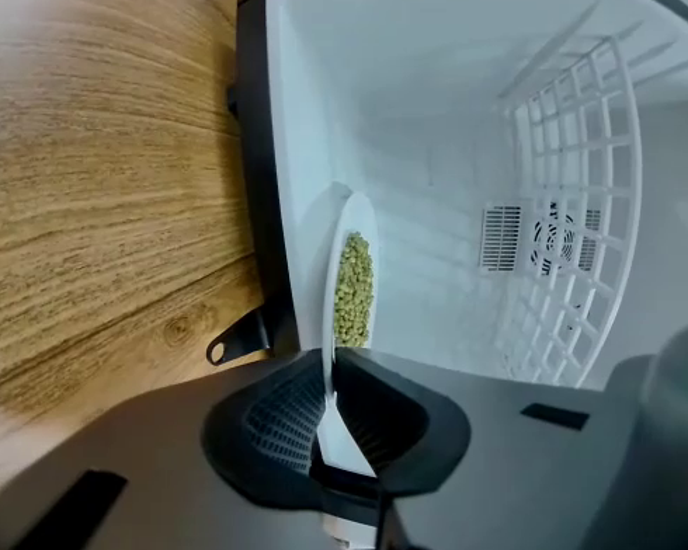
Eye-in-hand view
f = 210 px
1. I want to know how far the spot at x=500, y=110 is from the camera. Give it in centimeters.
18.2
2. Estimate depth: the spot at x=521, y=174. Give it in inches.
8.3
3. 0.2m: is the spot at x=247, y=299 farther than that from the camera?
no
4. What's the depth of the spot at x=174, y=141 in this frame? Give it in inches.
2.9
